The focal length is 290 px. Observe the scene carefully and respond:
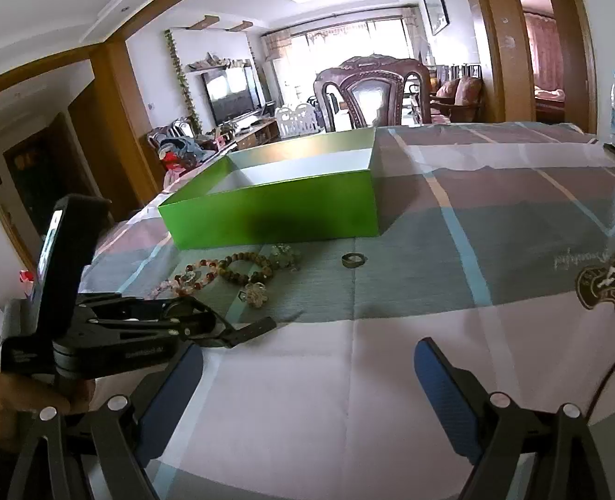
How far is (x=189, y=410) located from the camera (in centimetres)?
16.8

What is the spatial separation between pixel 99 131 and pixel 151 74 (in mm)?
1004

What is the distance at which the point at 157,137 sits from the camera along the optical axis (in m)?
2.868

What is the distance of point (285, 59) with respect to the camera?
5067 mm

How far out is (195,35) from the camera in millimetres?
3317

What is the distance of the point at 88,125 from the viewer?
2.754 m

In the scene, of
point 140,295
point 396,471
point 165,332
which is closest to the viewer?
point 396,471

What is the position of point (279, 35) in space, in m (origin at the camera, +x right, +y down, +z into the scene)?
(-0.592, -4.547, 4.795)

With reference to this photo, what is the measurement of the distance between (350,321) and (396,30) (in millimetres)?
6200

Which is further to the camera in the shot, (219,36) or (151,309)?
(219,36)

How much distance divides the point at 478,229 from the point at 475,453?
0.256 metres

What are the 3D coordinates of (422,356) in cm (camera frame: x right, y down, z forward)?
(4.6, 4.2, 10.3)

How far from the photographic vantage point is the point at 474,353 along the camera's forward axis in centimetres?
15.5

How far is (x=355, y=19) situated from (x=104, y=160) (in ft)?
16.879

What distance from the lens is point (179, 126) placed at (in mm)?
3306

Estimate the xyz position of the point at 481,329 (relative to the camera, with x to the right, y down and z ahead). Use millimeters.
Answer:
(122, 54, 168)

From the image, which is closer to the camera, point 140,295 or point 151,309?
point 151,309

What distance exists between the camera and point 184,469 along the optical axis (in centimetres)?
13.0

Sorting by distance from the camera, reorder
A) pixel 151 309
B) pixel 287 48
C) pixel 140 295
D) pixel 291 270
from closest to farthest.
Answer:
pixel 151 309
pixel 291 270
pixel 140 295
pixel 287 48

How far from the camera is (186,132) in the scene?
3.449 meters

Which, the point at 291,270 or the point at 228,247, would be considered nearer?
the point at 291,270

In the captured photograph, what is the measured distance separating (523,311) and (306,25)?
6442 mm

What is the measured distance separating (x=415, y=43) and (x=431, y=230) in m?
6.044
